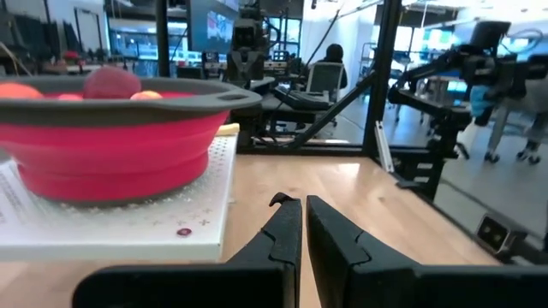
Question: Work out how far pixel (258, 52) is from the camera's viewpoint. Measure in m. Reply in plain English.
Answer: Pixel (258, 52) sits 0.578 meters from the camera.

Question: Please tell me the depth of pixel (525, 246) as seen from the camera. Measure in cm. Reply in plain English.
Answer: Relative to the camera, pixel (525, 246) sits at a depth of 35.9 centimeters.

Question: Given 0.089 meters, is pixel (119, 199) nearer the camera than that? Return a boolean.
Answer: False

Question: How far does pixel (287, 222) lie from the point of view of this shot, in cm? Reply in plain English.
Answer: The range from the camera to pixel (287, 222) is 8.0 centimeters.

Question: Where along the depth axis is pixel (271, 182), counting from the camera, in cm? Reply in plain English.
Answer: Seen from the camera, pixel (271, 182) lies at a depth of 60.0 centimeters.

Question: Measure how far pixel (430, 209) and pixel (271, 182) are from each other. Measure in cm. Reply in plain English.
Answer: The real-world distance between pixel (430, 209) and pixel (271, 182) is approximately 31.7 centimeters.

